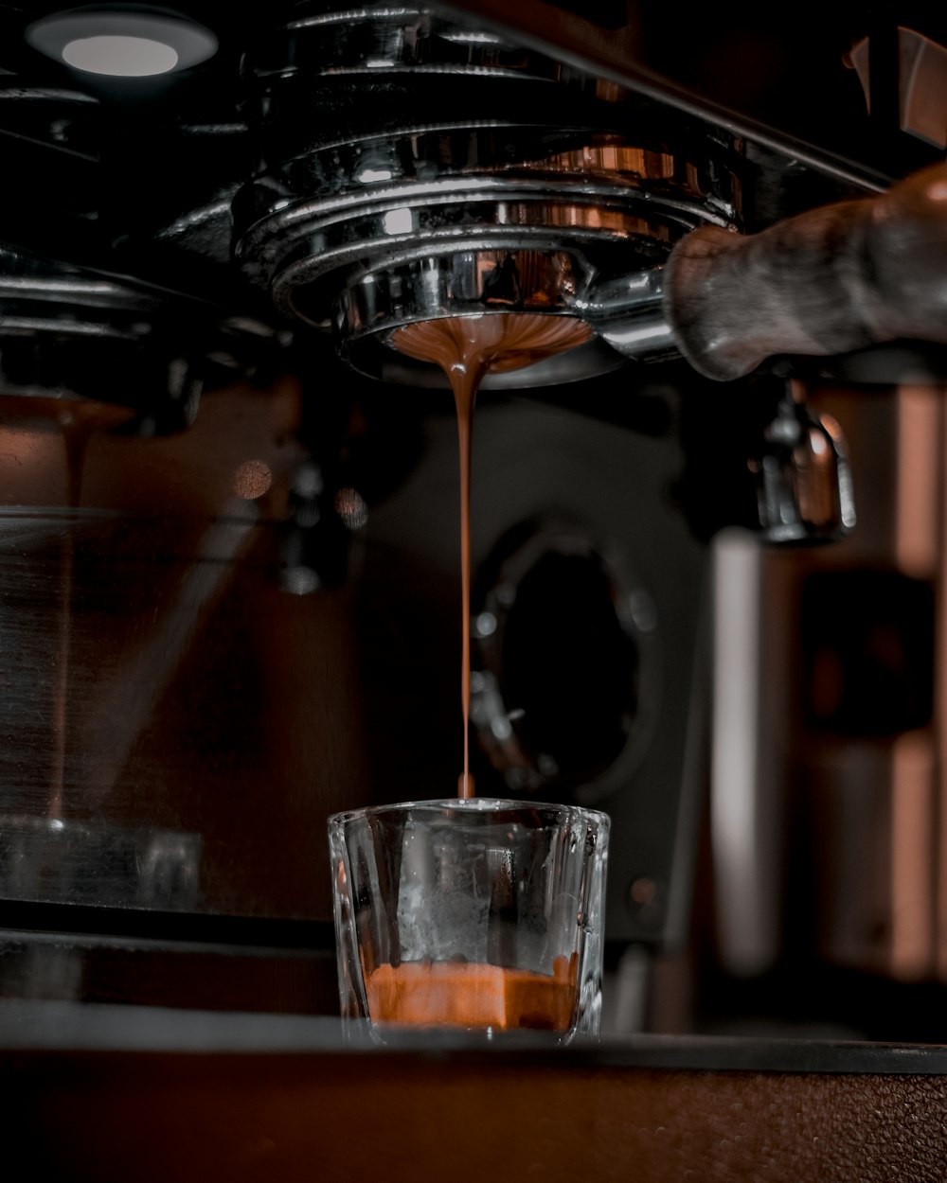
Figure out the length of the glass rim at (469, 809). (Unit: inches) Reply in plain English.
The true length of the glass rim at (469, 809), not its pixel size, is 2.0 inches.
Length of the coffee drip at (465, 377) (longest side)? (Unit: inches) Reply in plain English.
The maximum extent of the coffee drip at (465, 377) is roughly 3.7 inches.
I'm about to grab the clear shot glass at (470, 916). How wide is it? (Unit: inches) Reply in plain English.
The clear shot glass at (470, 916) measures 1.9 inches across.
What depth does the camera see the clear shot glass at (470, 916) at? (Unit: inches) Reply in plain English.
The z-distance from the camera to the clear shot glass at (470, 916) is 16.3 inches.
